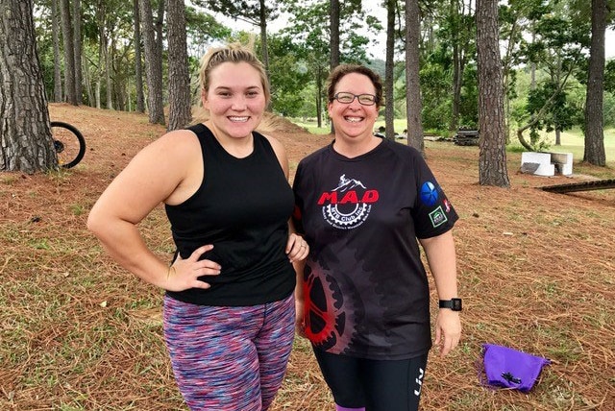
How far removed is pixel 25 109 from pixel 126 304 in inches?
141

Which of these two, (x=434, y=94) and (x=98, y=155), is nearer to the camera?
(x=98, y=155)

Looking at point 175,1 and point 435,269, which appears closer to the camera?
point 435,269

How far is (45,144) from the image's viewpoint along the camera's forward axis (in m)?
5.84

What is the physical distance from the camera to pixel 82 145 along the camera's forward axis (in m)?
6.72

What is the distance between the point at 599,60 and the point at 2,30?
18185 millimetres

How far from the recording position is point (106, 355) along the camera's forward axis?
10.3 feet

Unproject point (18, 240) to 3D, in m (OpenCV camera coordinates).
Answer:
(-2.99, 0.36, 4.40)

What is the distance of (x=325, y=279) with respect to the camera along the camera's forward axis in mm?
2002

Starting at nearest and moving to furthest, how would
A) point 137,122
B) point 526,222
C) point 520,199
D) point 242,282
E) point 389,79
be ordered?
1. point 242,282
2. point 526,222
3. point 520,199
4. point 137,122
5. point 389,79

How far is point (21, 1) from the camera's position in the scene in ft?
18.0

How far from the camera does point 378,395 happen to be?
1.92 metres

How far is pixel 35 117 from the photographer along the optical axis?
571 cm

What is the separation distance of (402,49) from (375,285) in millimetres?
30731

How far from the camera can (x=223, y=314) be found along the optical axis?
1.73 m

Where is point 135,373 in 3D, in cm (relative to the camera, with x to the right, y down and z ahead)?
(-122, 119, 301)

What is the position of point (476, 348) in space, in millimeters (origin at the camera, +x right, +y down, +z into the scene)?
(1376, 1164, 3467)

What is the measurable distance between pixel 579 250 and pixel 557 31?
1651cm

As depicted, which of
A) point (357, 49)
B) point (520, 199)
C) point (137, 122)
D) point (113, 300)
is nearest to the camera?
point (113, 300)

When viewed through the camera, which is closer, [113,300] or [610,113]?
[113,300]

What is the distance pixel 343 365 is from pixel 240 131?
3.91ft

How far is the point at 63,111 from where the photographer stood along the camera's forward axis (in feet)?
52.9

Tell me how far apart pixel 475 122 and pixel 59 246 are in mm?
28513
